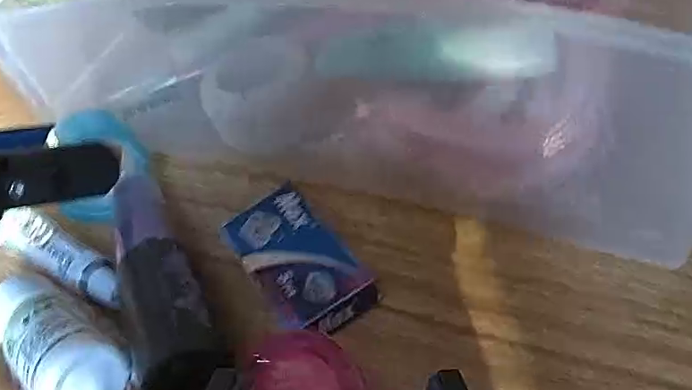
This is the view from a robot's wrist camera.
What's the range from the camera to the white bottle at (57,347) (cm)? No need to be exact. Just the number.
13
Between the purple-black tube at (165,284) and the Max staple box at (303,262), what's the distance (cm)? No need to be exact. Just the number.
4
